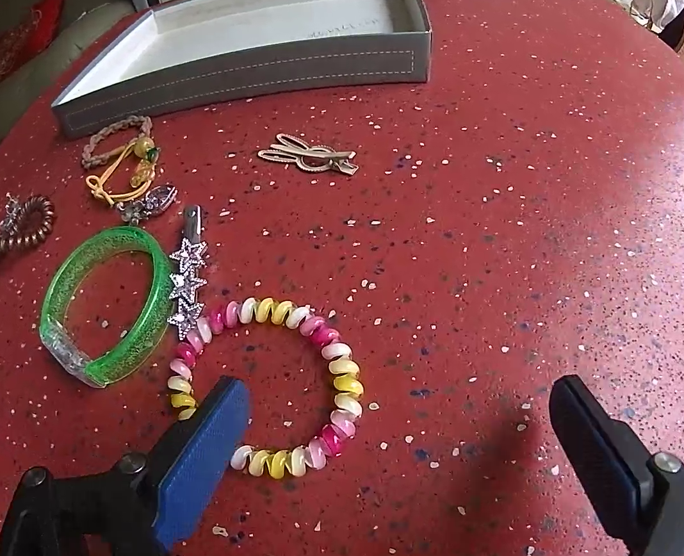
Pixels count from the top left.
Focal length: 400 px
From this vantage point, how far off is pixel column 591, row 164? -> 17.6 centimetres
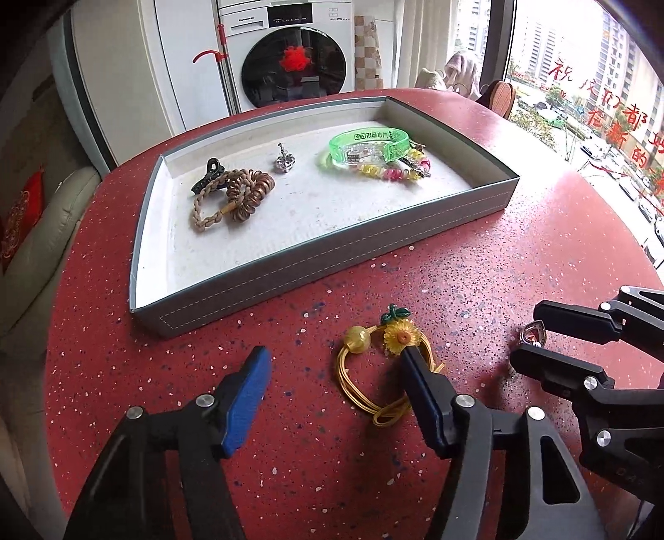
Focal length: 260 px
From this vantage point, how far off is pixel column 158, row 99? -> 54.4 centimetres
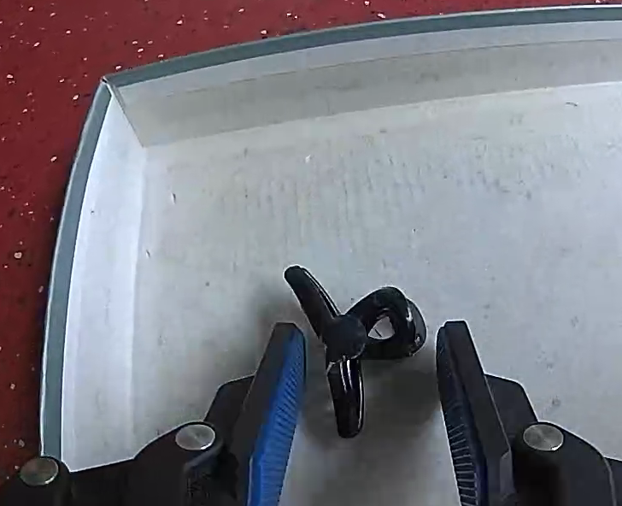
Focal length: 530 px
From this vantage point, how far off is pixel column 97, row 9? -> 24.3 centimetres
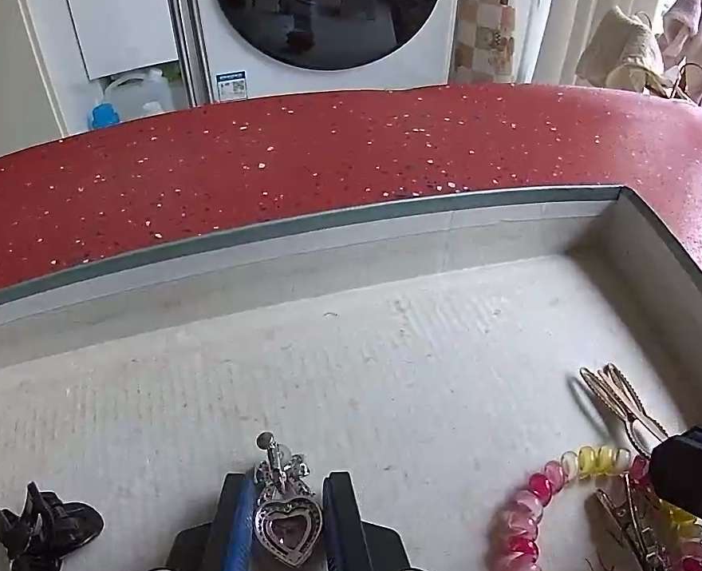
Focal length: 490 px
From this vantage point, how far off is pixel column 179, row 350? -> 15.8 centimetres
